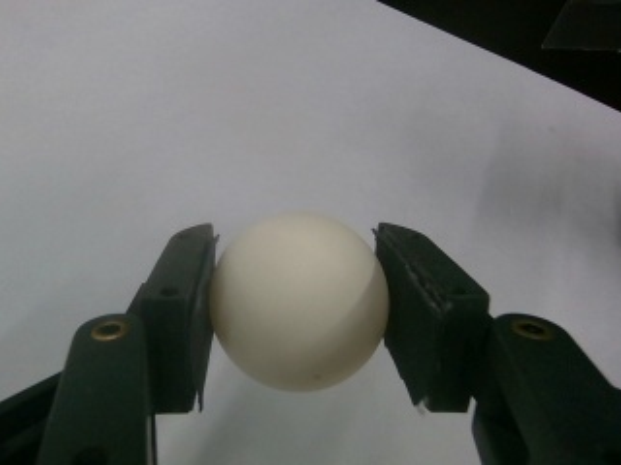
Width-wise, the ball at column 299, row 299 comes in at 3.3 cm.
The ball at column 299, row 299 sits 7.0 cm from the camera.
